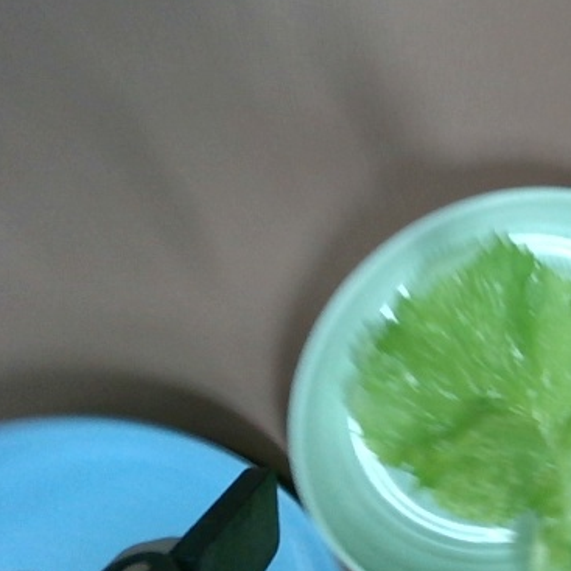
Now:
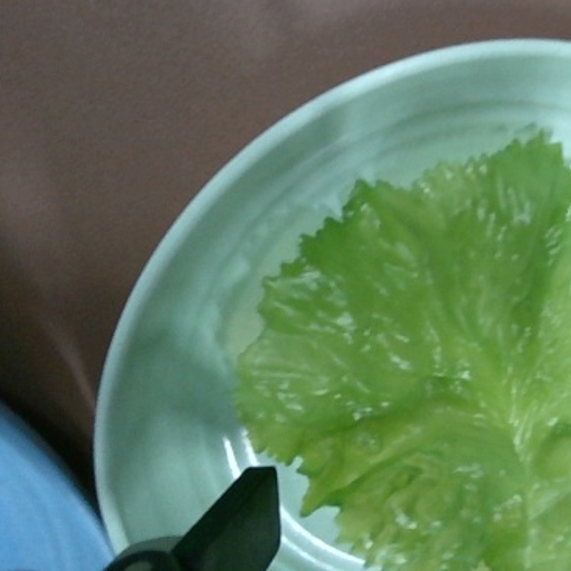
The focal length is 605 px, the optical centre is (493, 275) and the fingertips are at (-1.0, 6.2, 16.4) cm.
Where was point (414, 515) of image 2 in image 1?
[475, 484]
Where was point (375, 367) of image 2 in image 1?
[434, 402]
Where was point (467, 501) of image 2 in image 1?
[508, 471]
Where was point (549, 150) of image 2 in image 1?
[506, 248]
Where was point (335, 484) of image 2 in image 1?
[427, 474]
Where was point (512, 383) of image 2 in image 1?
[528, 393]
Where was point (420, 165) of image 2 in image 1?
[429, 280]
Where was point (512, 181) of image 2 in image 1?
[484, 274]
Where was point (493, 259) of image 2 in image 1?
[491, 321]
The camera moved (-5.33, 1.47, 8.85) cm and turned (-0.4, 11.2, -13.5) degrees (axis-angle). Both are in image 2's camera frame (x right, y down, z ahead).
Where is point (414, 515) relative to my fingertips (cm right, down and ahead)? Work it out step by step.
Match in image 1: (475, 484)
Lens distortion: small
Corrected for the turn = (475, 484) rotated by (0.4, -11.2, 13.5) degrees = (306, 462)
Parallax in x = 306 - 414 = -108 px
Pixels from centre = 306 - 493 = -187 px
Depth = (focal length * move right - pixels from centre * move ahead) / parallax = (605 * (-5.33) - (-187) * 8.85) / (-108) = (-3224.65 - (-1654.95)) / (-108) = -1569.7 / (-108) = 14.5 cm
Right of the camera = (x - centre x) * depth / focal length = (414 - 493) * 14.5 / 605 = -1.9 cm
Down from the camera = (y - centre y) * depth / focal length = (515 - 275) * 14.5 / 605 = 5.8 cm
Offset = (right, down, depth) - fingertips = (-1.9, 5.8, 14.5) - (-1.0, 6.2, 16.4) = (-0.9, -0.4, -1.9) cm
Between the fingers? yes
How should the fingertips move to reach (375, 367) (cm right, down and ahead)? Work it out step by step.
Match in image 1: (434, 402)
Lens distortion: small
Corrected for the turn = (434, 402) rotated by (0.4, -11.2, 13.5) degrees = (283, 371)
Parallax in x = 283 - 375 = -92 px
Pixels from centre = 283 - 493 = -210 px
Depth = (focal length * move right - pixels from centre * move ahead) / parallax = (605 * (-5.33) - (-210) * 8.85) / (-92) = (-3224.65 - (-1858.5)) / (-92) = -1366.15 / (-92) = 14.8 cm
Right of the camera = (x - centre x) * depth / focal length = (375 - 493) * 14.8 / 605 = -2.9 cm
Down from the camera = (y - centre y) * depth / focal length = (367 - 275) * 14.8 / 605 = 2.3 cm
Offset = (right, down, depth) - fingertips = (-2.9, 2.3, 14.8) - (-1.0, 6.2, 16.4) = (-1.9, -3.9, -1.6) cm
Between the fingers? no
